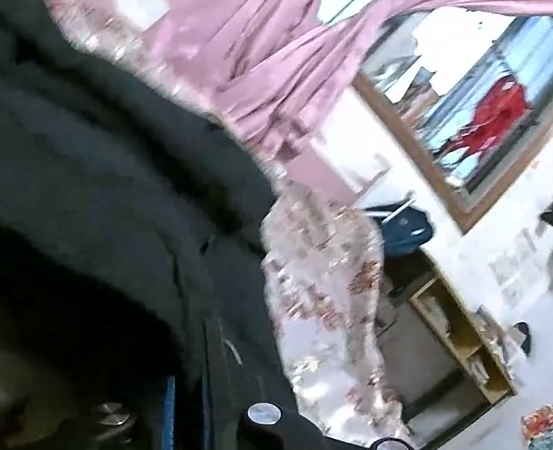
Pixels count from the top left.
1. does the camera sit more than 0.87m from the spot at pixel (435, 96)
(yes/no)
yes
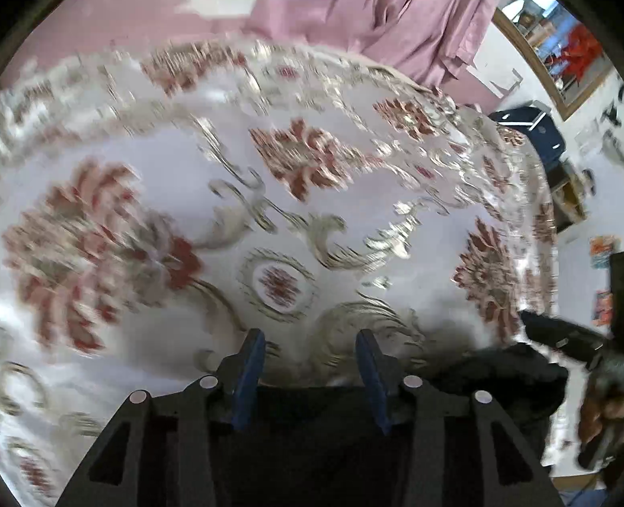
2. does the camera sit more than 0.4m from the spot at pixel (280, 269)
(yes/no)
no
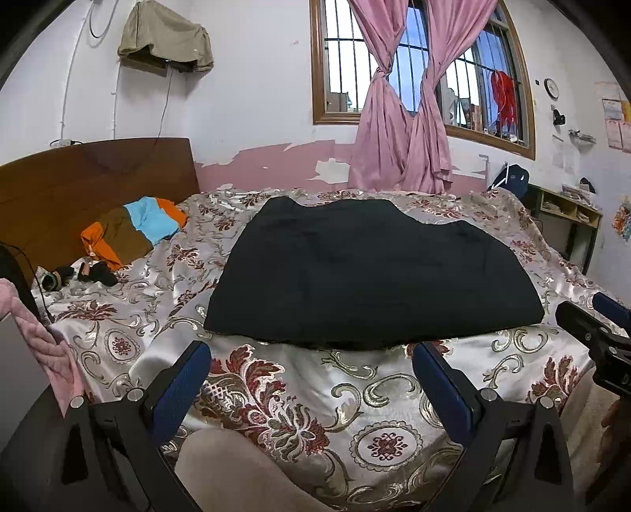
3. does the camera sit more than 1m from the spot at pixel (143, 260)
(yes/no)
no
